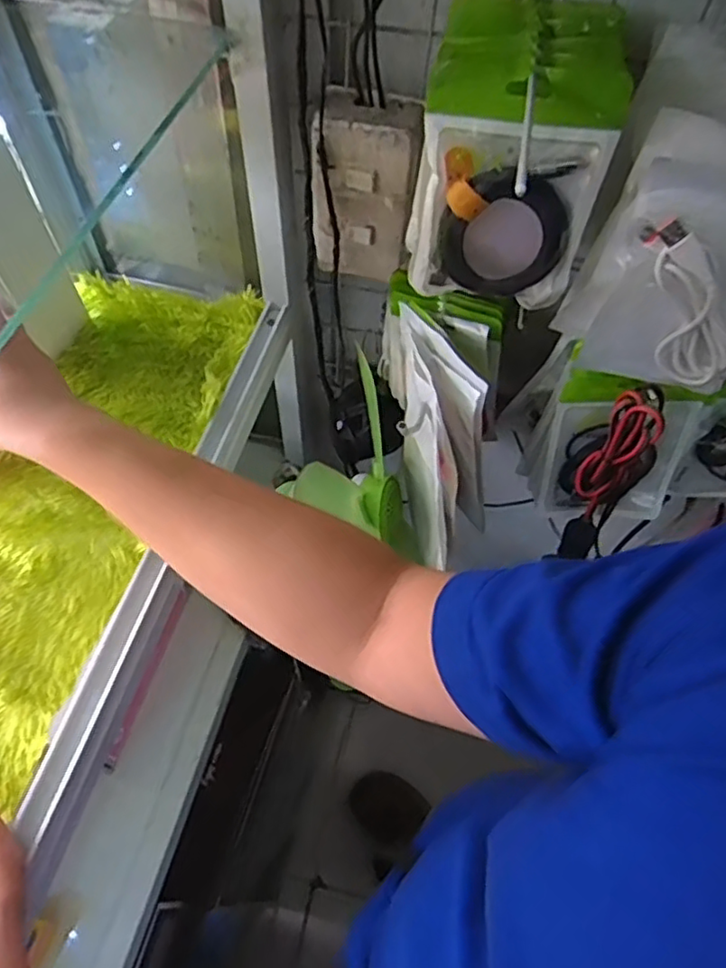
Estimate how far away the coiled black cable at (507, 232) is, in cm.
40.1
